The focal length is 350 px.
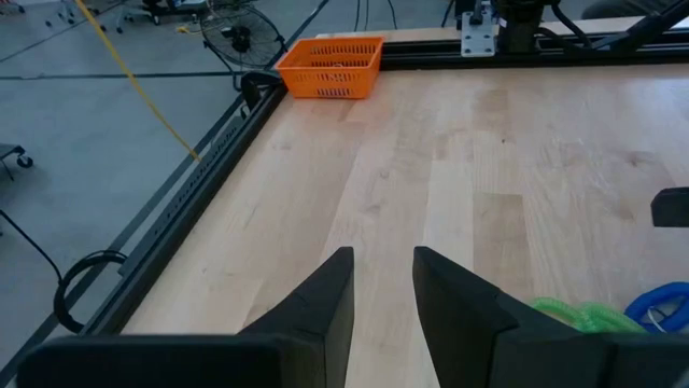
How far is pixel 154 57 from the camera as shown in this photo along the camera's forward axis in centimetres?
340.1

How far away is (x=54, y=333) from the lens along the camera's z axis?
53.19 inches

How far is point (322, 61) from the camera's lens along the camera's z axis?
24.15 inches

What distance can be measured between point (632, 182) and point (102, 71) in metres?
4.188

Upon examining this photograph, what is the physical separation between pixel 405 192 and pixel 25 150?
3163 mm

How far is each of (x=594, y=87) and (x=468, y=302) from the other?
539 mm

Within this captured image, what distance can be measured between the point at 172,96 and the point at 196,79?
27.8 centimetres

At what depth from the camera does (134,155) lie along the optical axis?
7.248 feet

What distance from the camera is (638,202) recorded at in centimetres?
33.0

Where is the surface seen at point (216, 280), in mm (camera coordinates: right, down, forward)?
(-125, 80, 334)

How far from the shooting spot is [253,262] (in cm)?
34.4

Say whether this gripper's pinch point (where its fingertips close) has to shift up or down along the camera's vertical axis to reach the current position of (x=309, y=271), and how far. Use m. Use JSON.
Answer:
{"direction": "down", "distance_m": 0.050}

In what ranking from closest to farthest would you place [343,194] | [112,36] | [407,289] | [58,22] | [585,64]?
[407,289], [343,194], [585,64], [112,36], [58,22]

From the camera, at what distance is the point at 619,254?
0.963ft

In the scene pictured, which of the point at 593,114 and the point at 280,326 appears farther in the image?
the point at 593,114

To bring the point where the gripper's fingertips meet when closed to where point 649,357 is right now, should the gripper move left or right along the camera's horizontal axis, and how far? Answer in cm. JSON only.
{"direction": "right", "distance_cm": 2.0}

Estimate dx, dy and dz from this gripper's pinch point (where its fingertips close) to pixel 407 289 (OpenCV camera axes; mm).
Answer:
(42, 60, 190)

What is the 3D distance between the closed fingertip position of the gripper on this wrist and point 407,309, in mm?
195

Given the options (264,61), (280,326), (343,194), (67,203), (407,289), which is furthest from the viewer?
(264,61)

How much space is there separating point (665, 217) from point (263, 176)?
37.8cm

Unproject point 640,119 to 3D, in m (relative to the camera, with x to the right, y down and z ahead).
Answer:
(0.351, -0.094, 0.413)

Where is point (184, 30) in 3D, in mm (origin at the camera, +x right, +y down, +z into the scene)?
(-1677, -1720, 3562)

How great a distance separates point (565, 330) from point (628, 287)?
0.949 feet

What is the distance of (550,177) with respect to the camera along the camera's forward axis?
0.369 meters

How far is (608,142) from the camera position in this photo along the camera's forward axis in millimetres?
393

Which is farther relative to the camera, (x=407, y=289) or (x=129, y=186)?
(x=129, y=186)
